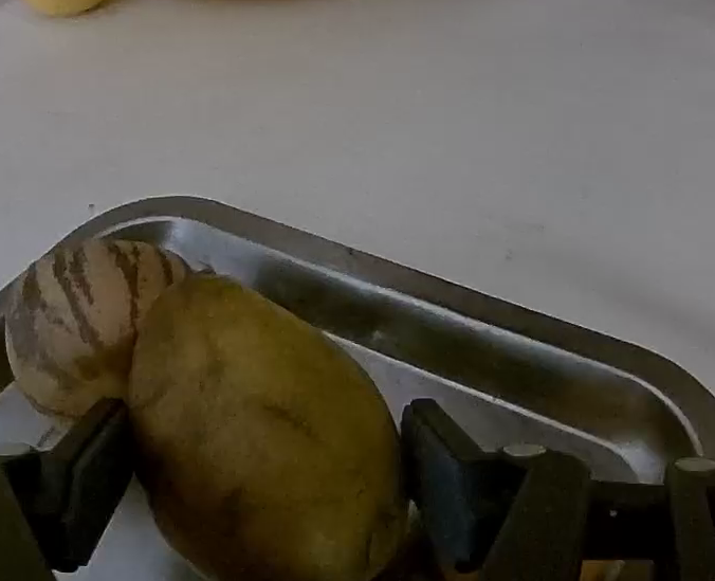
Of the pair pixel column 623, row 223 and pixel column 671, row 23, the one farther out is pixel column 671, row 23.
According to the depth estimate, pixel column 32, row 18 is 0.389m from the camera.
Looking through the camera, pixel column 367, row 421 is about 0.123m away.
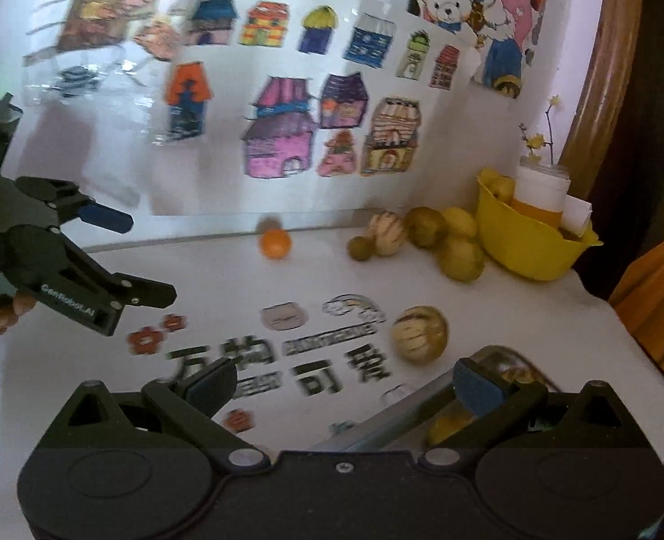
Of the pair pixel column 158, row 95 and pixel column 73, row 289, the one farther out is pixel column 158, row 95.
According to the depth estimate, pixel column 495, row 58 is 0.364m from the camera.
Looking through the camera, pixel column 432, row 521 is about 0.038m away.
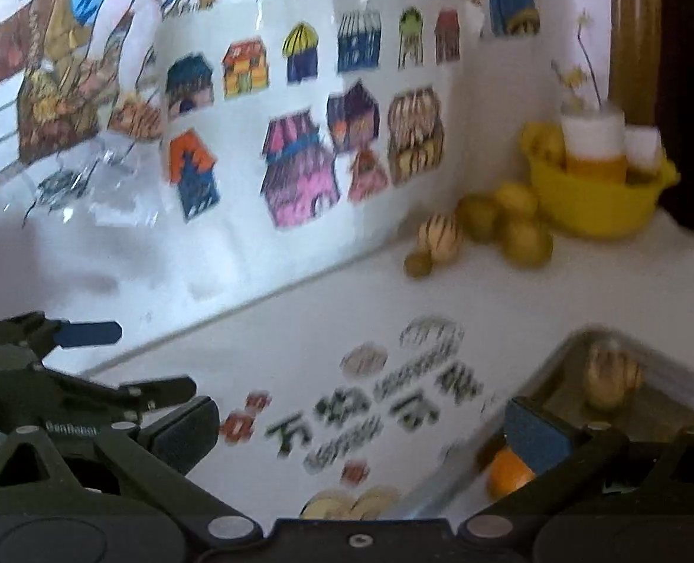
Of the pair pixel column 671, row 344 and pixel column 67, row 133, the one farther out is pixel column 671, row 344.
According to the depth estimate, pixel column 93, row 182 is 0.323m from the camera.
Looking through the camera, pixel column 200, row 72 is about 0.318m away.
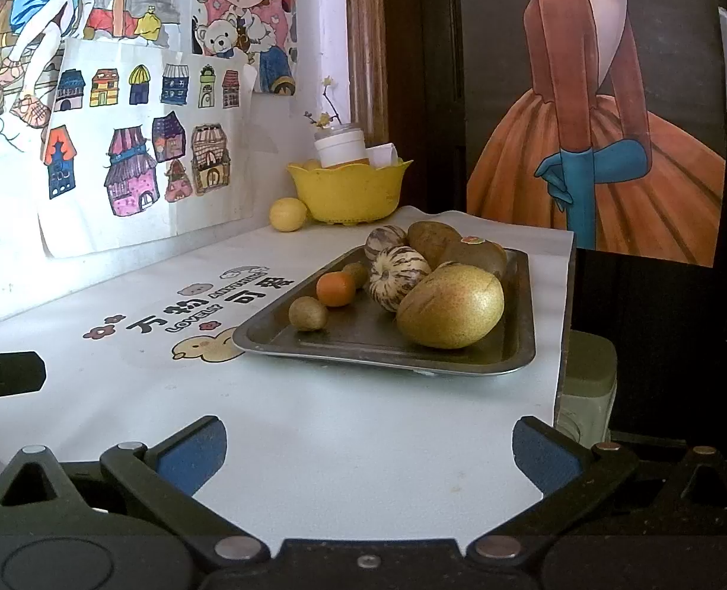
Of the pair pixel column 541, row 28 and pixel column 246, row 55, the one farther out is pixel column 541, row 28.
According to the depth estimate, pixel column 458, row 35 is 0.868m from the camera.
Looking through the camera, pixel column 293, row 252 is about 0.585m away.
